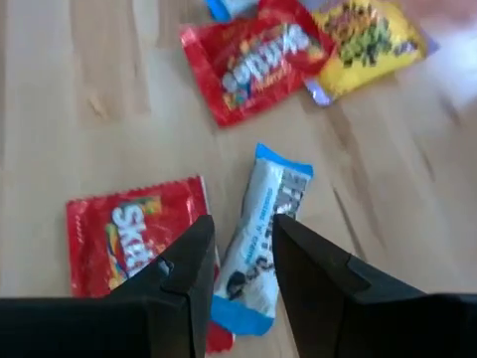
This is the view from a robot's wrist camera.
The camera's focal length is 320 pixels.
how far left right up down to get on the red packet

left by 5.0 cm, then down by 2.7 cm

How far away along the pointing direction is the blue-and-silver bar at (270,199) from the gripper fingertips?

~4.3 cm

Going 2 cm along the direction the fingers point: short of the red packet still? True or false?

true

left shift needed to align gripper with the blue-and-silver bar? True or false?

false

